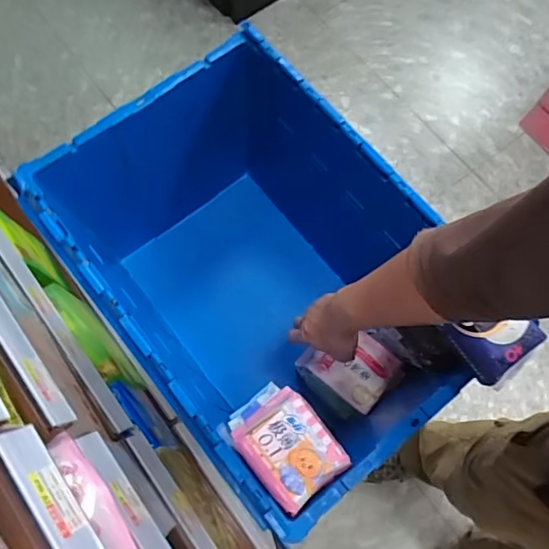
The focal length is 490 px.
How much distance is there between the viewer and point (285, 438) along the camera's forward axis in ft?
1.864

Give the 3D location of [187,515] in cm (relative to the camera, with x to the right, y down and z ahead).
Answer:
(-15.2, 42.3, 84.4)

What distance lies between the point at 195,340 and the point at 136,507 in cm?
40.6

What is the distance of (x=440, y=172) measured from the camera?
67.85 inches

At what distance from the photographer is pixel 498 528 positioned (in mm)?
613

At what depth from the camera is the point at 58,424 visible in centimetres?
58.0

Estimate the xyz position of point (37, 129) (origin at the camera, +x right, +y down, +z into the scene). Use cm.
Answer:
(-80.4, -49.3, 165.9)

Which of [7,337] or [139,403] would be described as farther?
[139,403]

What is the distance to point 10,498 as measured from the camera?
1.334 ft

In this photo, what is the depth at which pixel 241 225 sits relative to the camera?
3.453 ft

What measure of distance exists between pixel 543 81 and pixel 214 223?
4.990 feet

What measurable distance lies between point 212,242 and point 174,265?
94mm

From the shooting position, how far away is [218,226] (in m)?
1.045

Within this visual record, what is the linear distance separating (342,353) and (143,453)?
17.70 inches

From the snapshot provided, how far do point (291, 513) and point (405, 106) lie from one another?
5.255ft

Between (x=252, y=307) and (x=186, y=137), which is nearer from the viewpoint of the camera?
(x=186, y=137)

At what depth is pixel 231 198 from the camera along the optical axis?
102.8cm

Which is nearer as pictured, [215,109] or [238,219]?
[215,109]

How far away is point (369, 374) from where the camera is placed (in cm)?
77.0

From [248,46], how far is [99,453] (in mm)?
615

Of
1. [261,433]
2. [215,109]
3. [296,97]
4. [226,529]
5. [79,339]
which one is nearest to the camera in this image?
[261,433]

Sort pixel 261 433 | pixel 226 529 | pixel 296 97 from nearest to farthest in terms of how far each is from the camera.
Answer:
pixel 261 433
pixel 296 97
pixel 226 529

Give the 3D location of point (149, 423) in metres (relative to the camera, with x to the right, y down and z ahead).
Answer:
(-0.255, 0.303, 0.986)
